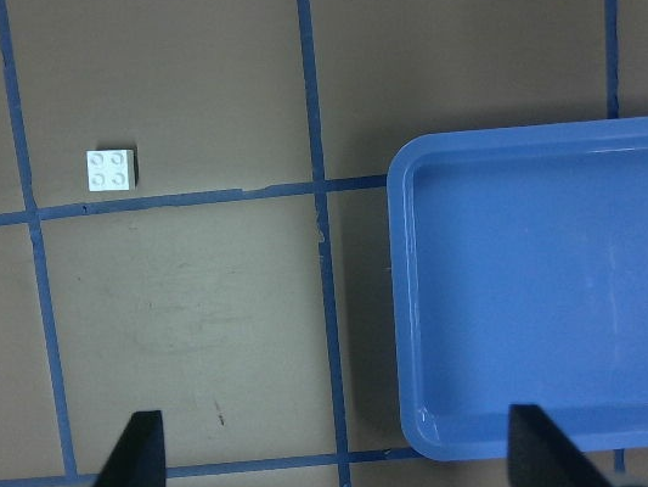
1. Which way should the end effector shift to line up with the block at (110, 167), left or right?
Left
2. Determine the lateral and vertical displacement of the end effector required to align it with the tray at (531, 233) in the tool frame.
19 centimeters to the right; 1 centimeter up
3. Looking through the gripper camera, what's the vertical distance between the gripper's aim line and the block at (110, 167)?
6 centimeters up
4. How far must I push the gripper forward so the fingertips line up with the block at (110, 167)?
30 centimeters
5. Along the tool's pointing axis, how far past the tip is the tray at (531, 233)?
31 centimeters
